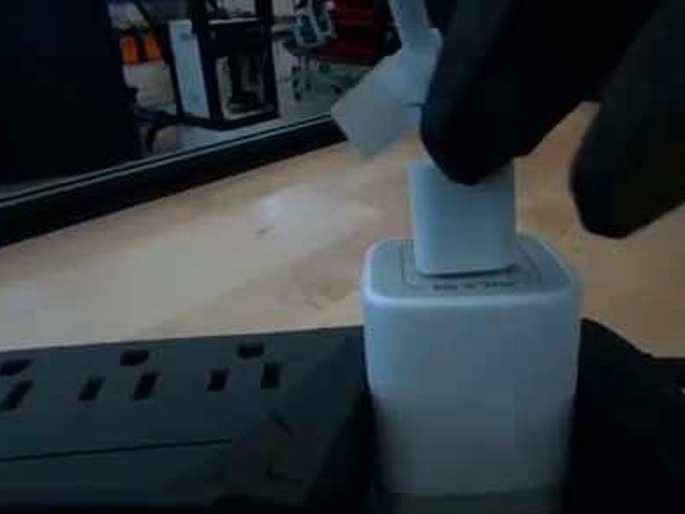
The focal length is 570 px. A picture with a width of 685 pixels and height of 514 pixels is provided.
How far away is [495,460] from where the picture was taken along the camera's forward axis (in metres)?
0.081

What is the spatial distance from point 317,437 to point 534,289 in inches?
1.42

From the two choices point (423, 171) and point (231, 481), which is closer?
point (231, 481)

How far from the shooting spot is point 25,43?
100.38 inches

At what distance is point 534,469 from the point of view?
81 millimetres

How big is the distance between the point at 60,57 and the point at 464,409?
296.2 cm

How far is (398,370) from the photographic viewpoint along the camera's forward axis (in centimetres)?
8.4

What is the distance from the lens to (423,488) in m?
0.084

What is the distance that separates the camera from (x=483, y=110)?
7.4 cm

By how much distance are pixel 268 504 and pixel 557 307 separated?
4.9 centimetres

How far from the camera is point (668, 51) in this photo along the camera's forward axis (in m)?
0.056

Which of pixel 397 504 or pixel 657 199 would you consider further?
pixel 397 504

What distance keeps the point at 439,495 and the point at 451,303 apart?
0.030 m

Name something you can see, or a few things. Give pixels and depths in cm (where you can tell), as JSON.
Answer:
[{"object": "white cube-shaped charger block", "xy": [465, 382], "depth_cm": 8.1}, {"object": "long black power strip", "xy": [69, 411]}]

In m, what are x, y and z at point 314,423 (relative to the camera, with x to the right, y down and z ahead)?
(-0.003, 0.021, 0.071)

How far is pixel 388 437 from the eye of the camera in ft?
0.283

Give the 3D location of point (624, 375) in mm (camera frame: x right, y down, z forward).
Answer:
(43, 18, 82)

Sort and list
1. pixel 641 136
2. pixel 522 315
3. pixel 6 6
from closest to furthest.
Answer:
1. pixel 641 136
2. pixel 522 315
3. pixel 6 6
